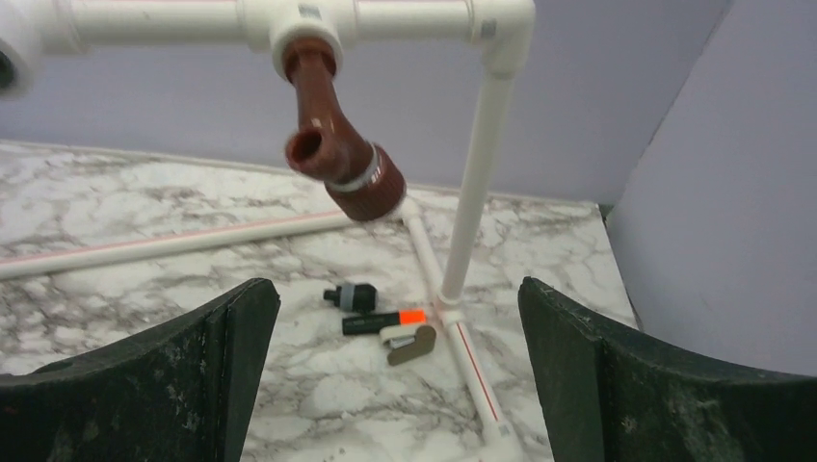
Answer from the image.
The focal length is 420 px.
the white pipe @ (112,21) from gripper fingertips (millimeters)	204
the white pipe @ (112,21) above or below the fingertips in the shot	above
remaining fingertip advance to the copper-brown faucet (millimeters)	38
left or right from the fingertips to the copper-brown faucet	left
